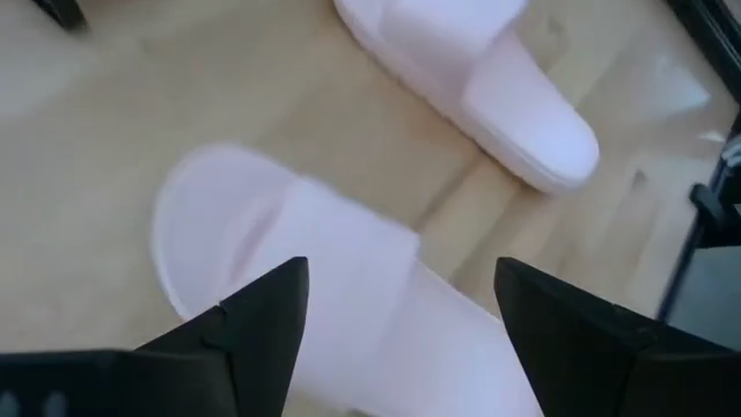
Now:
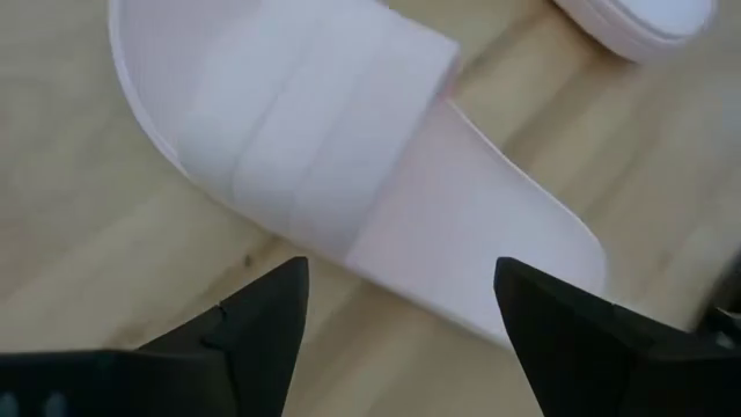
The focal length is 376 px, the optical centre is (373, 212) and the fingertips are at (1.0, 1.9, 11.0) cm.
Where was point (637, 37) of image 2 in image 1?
[549, 182]
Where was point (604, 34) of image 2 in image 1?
[526, 175]
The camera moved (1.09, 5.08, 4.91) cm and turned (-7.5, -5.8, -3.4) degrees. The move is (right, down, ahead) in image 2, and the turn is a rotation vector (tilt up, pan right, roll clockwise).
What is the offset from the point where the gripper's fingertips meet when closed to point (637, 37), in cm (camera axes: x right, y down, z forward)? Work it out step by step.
Same point in image 1: (549, 182)
Lens distortion: small
Corrected for the turn = (549, 182) rotated by (7.5, 5.8, 3.4) degrees = (605, 141)
Parallax in y = 141 - 37 = 104 px
Pixels from centre = 141 - 212 = -71 px
Depth = (focal length * move down - pixels from centre * move ahead) / parallax = (376 * 5.08 - (-71) * 4.91) / 104 = (1910.08 - (-348.61)) / 104 = 2258.69 / 104 = 21.7 cm
Right of the camera: about 15.5 cm
Down from the camera: about -10.2 cm
From the fingertips = (right, down, depth) - fingertips = (15.5, -10.2, 21.7) - (1.0, 1.9, 11.0) = (14.5, -12.1, 10.7) cm
Between the fingers? no
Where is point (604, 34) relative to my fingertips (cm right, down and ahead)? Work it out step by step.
Same point in image 1: (526, 175)
Lens distortion: small
Corrected for the turn = (526, 175) rotated by (7.5, 5.8, 3.4) degrees = (580, 132)
Parallax in y = 132 - 34 = 98 px
Pixels from centre = 132 - 212 = -80 px
Depth = (focal length * move down - pixels from centre * move ahead) / parallax = (376 * 5.08 - (-80) * 4.91) / 98 = (1910.08 - (-392.8)) / 98 = 2302.88 / 98 = 23.5 cm
Right of the camera: about 14.7 cm
Down from the camera: about -11.3 cm
From the fingertips = (right, down, depth) - fingertips = (14.7, -11.3, 23.5) - (1.0, 1.9, 11.0) = (13.7, -13.2, 12.5) cm
Between the fingers? no
